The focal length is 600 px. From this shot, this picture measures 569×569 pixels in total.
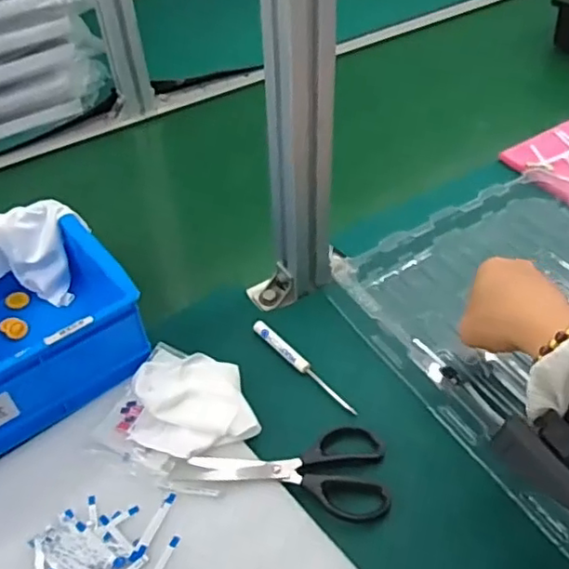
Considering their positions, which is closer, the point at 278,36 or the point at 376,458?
the point at 278,36

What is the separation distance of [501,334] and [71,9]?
69.7 cm

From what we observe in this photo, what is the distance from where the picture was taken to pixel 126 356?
522 millimetres

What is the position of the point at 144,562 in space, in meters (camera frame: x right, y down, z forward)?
(-0.100, 0.198, 0.427)

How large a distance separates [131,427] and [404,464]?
0.223 metres

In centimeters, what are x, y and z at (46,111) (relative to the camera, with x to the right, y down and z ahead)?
(-33.4, -24.4, 84.5)

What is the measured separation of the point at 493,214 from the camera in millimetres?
676

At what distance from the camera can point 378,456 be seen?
48.5 centimetres

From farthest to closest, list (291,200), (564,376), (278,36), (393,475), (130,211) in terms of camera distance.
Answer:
(130,211), (291,200), (393,475), (278,36), (564,376)

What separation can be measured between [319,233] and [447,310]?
0.152 meters

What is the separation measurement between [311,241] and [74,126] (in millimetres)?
495

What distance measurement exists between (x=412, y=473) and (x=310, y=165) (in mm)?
261

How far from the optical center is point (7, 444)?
493mm

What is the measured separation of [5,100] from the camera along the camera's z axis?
81.2 cm

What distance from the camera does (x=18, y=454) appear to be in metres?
0.488

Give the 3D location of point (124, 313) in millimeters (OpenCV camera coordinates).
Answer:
(-133, 24, 498)

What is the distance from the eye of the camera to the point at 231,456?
0.478 meters

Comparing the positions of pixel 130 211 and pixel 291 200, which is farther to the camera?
pixel 130 211

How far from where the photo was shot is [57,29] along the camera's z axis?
0.805 m

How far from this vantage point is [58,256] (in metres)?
0.607

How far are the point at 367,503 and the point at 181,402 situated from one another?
16.9cm

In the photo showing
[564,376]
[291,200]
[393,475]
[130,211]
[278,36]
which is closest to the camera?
[564,376]

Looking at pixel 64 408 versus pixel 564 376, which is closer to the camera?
pixel 564 376
